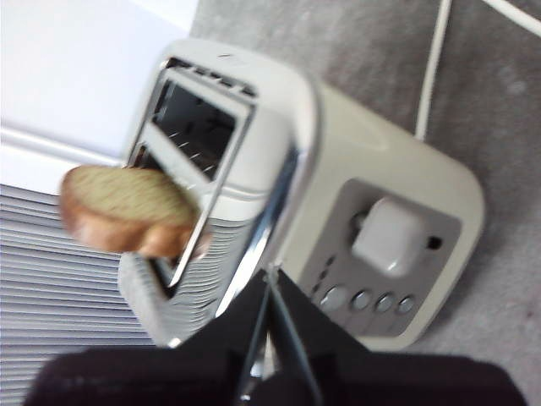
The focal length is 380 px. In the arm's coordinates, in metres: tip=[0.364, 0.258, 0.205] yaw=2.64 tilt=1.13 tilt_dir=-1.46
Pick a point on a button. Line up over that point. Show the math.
Button: at (389, 238)
Where the gripper would land: (503, 329)
Gap right in the picture: about 0.015 m, ignoring height (the point only appears left of the landing spot because of the viewpoint)
Gap up in the picture: about 0.022 m
Picture right, in the arm's axes = (cos(yaw), sin(yaw)) = (cos(2.64), sin(2.64)) = (-0.877, 0.481)
Picture up, in the arm's axes = (-sin(yaw), cos(yaw)) = (-0.481, -0.877)
Move = gap right * picture right + gap up * picture up = 0.015 * (-0.877, 0.481) + 0.022 * (-0.481, -0.877) = (-0.024, -0.012) m
Target = tip + move = (0.364, 0.258) + (-0.024, -0.012) = (0.340, 0.246) m
Length of the move = sqrt((-0.024)^2 + (-0.012)^2) = 0.027 m
Lined up to begin with (within 0.02 m)? 0.027 >= 0.02, so no
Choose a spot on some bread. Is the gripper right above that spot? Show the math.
Bread: at (128, 208)
Where the gripper would land: (503, 329)
Gap right in the picture: about -0.108 m
Gap up in the picture: about 0.058 m
Picture right, in the arm's axes = (cos(yaw), sin(yaw)) = (cos(2.64), sin(2.64)) = (-0.877, 0.481)
Picture up, in the arm's axes = (-sin(yaw), cos(yaw)) = (-0.481, -0.877)
Move = gap right * picture right + gap up * picture up = -0.108 * (-0.877, 0.481) + 0.058 * (-0.481, -0.877) = (0.067, -0.103) m
Target = tip + move = (0.364, 0.258) + (0.067, -0.103) = (0.431, 0.155) m
Length of the move = sqrt(0.067^2 + (-0.103)^2) = 0.123 m
Lined up (within 0.02 m)? 0.123 >= 0.02, so no
